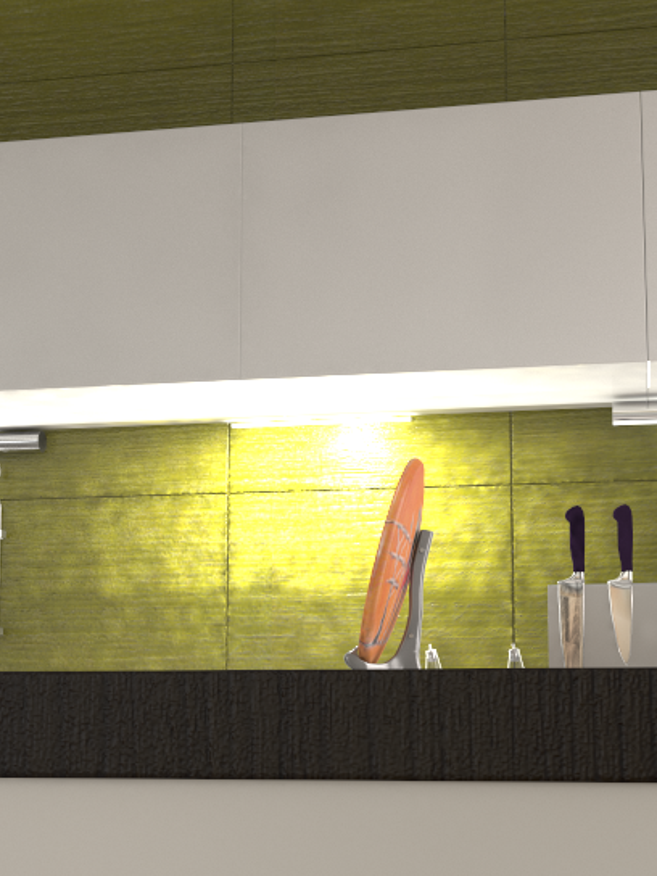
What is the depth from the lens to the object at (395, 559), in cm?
120.7
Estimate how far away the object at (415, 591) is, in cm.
120.1
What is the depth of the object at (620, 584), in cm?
232.2
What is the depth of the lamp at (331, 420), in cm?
260.4
